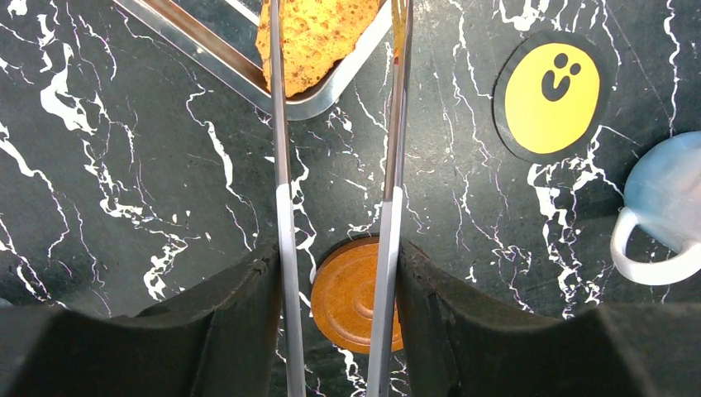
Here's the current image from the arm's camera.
1. Tell me how much farther the gripper must advance to line up with the silver tray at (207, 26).
[A] 14.9 centimeters [B] 8.2 centimeters
[A]
2. How far ahead of your fingertips is the brown saucer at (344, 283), counting only the way the gripper faces?
[A] 5.2 centimeters [B] 7.9 centimeters [C] 12.1 centimeters
[A]
3. Is the silver tray found on the right side of the jaws from the camera's view?
[A] Yes [B] No
[B]
